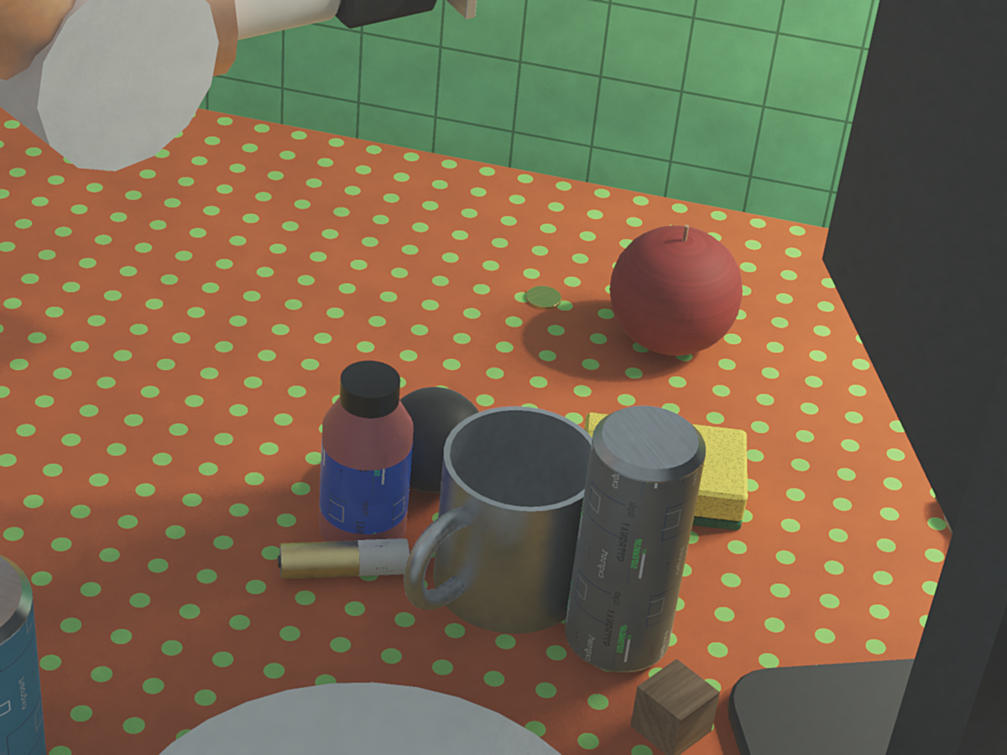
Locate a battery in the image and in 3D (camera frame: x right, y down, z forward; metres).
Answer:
(342,559), at (-0.081, 0.092, 1.024)

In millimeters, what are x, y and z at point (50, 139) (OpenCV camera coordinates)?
(-199, -105, 890)

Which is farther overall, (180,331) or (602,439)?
(180,331)

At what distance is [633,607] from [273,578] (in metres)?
0.190

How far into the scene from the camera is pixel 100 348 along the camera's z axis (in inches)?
45.85

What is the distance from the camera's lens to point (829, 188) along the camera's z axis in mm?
1407

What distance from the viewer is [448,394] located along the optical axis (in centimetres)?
107.0

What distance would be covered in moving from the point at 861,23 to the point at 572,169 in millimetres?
234

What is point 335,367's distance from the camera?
46.02 inches

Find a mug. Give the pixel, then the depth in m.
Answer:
(497, 541), 0.977 m

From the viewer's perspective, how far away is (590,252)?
1.280 meters

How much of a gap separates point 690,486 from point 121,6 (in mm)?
333

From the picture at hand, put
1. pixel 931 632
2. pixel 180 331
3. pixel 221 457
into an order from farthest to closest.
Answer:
1. pixel 180 331
2. pixel 221 457
3. pixel 931 632

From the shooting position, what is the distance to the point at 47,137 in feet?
2.915

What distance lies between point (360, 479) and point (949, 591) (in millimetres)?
313

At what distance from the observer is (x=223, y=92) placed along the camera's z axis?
1.468m

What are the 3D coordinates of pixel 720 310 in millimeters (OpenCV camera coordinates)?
(125, -38, 1166)

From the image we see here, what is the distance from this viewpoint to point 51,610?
100.1cm

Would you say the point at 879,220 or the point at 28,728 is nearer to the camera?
the point at 28,728
